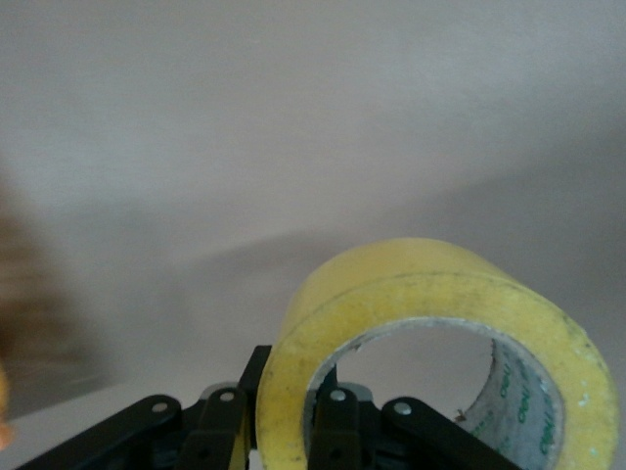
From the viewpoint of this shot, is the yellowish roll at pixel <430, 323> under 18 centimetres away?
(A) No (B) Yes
B
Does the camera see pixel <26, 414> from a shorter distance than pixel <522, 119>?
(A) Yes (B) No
B
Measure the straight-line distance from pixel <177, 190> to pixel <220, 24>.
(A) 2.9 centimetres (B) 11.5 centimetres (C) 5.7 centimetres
B
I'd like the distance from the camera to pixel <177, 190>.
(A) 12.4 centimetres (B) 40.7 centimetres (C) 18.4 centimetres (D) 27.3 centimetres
D
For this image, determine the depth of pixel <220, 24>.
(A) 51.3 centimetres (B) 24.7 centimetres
B
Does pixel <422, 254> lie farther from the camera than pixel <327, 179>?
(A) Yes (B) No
B
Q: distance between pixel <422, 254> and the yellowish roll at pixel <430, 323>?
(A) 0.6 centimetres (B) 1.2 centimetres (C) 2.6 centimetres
C
